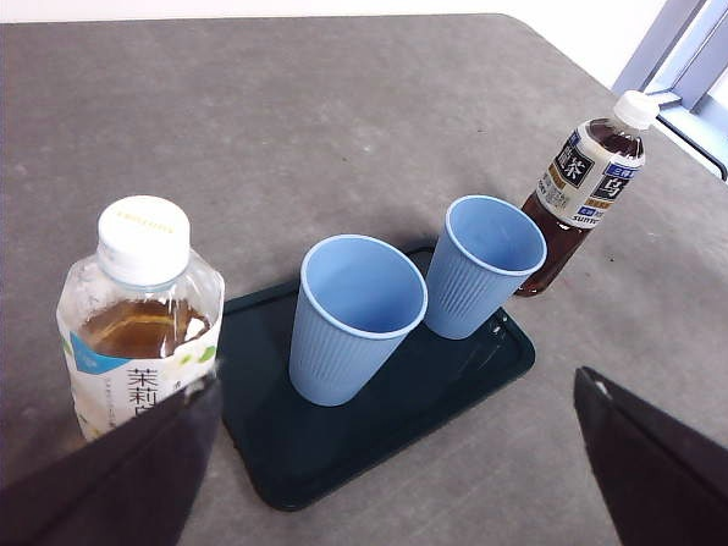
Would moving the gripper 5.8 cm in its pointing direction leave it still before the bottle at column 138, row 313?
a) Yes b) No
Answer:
a) Yes
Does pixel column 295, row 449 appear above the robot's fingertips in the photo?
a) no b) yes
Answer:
a) no
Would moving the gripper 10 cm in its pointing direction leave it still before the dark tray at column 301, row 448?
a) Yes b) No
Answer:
a) Yes
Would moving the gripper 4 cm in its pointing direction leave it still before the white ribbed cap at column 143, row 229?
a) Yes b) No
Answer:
a) Yes
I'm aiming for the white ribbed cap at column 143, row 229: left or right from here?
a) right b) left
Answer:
b) left
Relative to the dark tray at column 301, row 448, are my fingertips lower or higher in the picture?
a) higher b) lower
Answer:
a) higher
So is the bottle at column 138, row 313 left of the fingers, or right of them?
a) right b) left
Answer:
b) left
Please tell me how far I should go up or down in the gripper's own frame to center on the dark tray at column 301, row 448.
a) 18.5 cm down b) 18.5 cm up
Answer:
a) 18.5 cm down
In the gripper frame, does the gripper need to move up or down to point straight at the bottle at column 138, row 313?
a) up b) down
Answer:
b) down
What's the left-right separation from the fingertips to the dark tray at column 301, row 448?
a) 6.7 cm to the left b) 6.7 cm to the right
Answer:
a) 6.7 cm to the left
